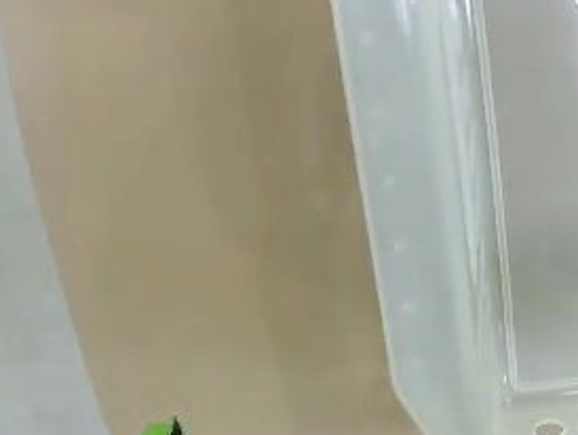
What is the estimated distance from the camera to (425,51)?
0.102 metres

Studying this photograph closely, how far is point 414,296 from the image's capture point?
0.365ft

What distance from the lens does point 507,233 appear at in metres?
0.183

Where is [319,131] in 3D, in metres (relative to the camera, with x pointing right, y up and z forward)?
(0.007, 0.020, 0.181)

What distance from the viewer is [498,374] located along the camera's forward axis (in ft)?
0.643

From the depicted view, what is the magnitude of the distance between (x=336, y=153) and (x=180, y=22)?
49 millimetres

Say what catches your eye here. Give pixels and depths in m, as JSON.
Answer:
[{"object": "white basket", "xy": [422, 212], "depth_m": 0.108}]

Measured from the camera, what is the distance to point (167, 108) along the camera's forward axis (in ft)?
0.608

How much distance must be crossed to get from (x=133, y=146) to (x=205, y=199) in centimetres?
2.3

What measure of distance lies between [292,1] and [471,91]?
0.150 ft

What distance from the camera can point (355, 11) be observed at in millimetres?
97

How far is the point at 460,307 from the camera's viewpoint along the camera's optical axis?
0.375ft

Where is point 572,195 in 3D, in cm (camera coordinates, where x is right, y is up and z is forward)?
(6.8, 0.5, 17.6)

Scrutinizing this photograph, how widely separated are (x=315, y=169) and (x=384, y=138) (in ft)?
0.267

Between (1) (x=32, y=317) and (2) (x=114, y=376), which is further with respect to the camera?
(1) (x=32, y=317)

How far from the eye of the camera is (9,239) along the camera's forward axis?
1.199 meters

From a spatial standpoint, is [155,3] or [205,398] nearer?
[155,3]

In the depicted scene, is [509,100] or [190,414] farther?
[190,414]
